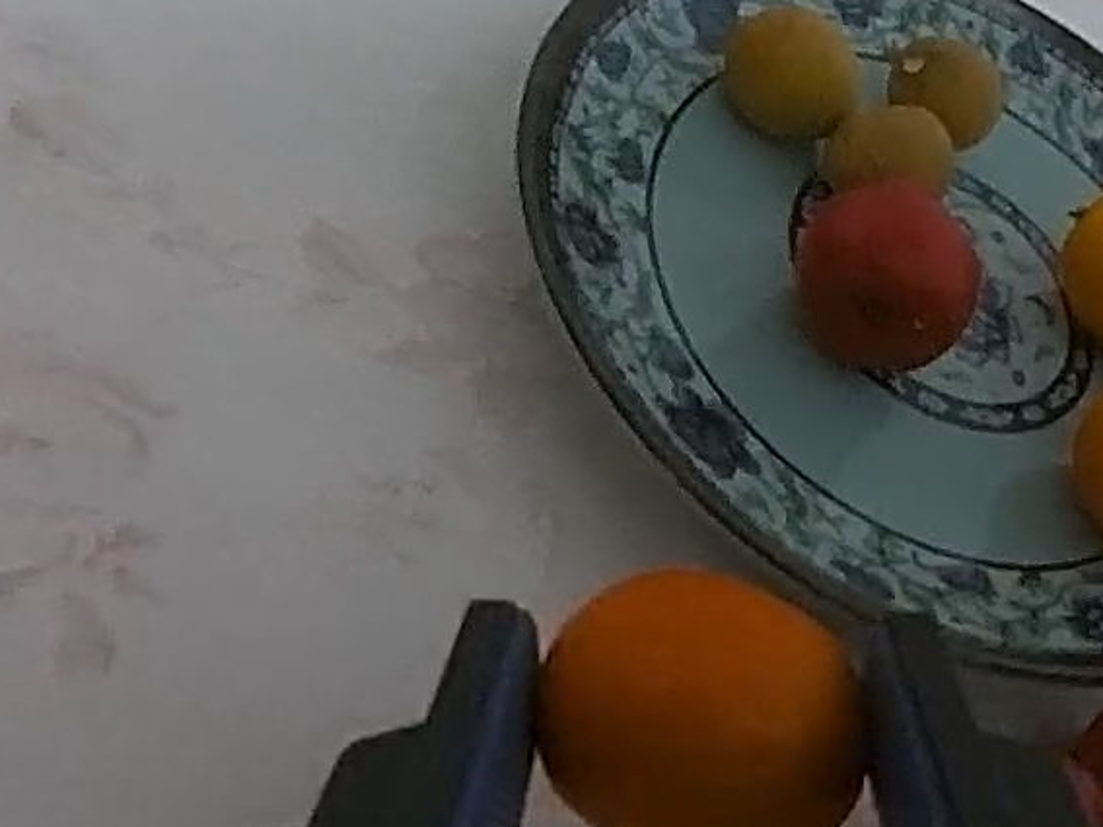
Would a right-to-left scan of this photo reach the red apple @ (886, 263) before the orange @ (701, 720)? Answer in JSON.
Answer:
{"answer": "yes"}
Copying the photo's arrangement of the orange @ (701, 720) and the red apple @ (886, 263) onto a shelf, which side would the orange @ (701, 720) occupy, left or right? Answer in JSON.
Answer:
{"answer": "left"}
If the blue-patterned plate @ (895, 493) were dragged vertically to the bottom of the photo, would the bottom-left quarter contain it? Answer in JSON.
Answer:
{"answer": "no"}
